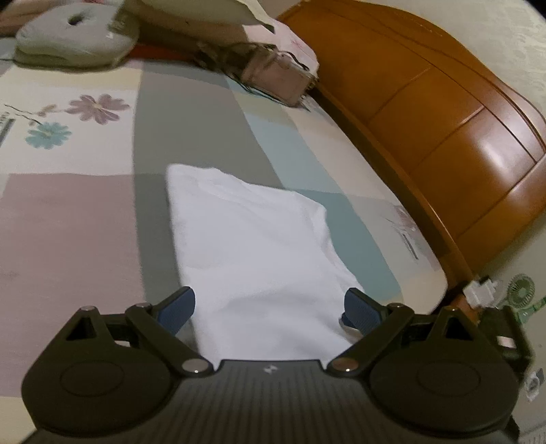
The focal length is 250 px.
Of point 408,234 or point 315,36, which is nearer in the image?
point 408,234

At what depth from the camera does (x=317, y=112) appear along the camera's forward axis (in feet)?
2.852

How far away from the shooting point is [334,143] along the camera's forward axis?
733mm

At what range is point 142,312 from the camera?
8.6 cm

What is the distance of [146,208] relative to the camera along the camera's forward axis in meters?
0.259

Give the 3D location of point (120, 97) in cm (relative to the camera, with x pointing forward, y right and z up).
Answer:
(35.4, -26.7, 23.7)

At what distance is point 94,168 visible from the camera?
0.819 feet

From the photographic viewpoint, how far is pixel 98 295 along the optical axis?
179 millimetres

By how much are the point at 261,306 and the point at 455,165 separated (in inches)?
28.96

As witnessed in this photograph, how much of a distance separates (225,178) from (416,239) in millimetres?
559

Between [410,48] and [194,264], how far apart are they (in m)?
1.119

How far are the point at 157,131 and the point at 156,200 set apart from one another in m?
0.148

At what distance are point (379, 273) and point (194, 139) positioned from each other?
39.0cm

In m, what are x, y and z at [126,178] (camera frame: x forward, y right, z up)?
(0.269, -0.173, 0.063)

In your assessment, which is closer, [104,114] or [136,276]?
[136,276]

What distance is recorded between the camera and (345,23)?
946 millimetres

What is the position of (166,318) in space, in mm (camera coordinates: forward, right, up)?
(101, -46, -39)

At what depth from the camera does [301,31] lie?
3.732 feet

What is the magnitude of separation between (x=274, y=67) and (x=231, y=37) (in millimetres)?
182

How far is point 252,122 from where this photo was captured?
1.730ft

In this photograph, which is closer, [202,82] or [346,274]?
[346,274]

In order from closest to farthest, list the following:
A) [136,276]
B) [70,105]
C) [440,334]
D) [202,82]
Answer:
[440,334] → [136,276] → [70,105] → [202,82]

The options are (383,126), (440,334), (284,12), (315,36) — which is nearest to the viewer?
(440,334)
